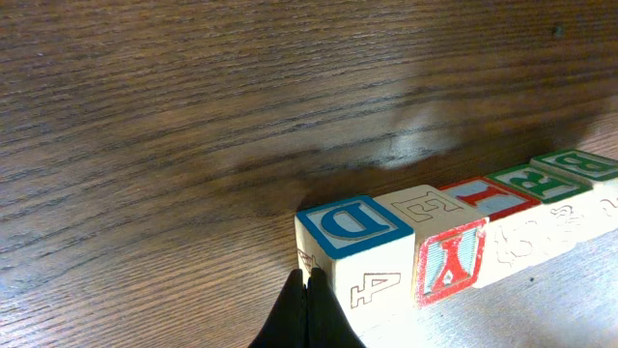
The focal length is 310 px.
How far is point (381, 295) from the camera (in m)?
0.10
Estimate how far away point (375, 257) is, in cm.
9.1
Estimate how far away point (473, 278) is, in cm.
11.4
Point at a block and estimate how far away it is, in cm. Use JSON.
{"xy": [449, 223], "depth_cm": 10.3}
